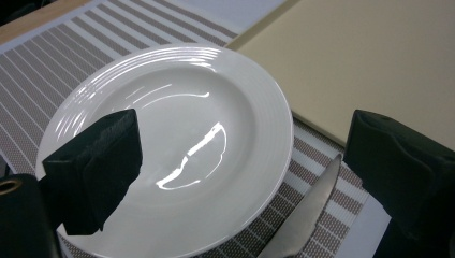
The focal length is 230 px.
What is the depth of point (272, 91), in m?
0.212
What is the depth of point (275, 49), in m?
0.292
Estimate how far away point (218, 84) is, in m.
0.237
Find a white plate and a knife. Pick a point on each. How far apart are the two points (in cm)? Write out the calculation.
White plate: at (206, 99), depth ≈ 24.2 cm
Knife: at (294, 233), depth ≈ 17.4 cm
Difference across the image ≈ 13.1 cm
Depth difference = 24.2 − 17.4 = 6.8 cm
Distance = √(difference across the image² + depth difference²) = √(13.1² + 6.8²) = 14.8 cm
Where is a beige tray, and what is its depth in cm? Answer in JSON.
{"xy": [353, 54], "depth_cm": 28.1}
